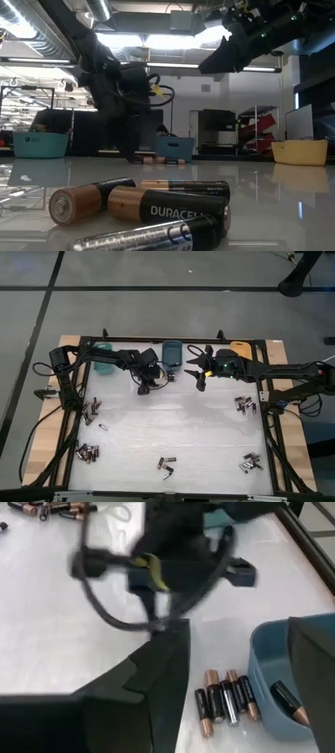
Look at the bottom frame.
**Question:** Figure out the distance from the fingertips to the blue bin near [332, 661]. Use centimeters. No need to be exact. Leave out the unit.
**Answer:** 4

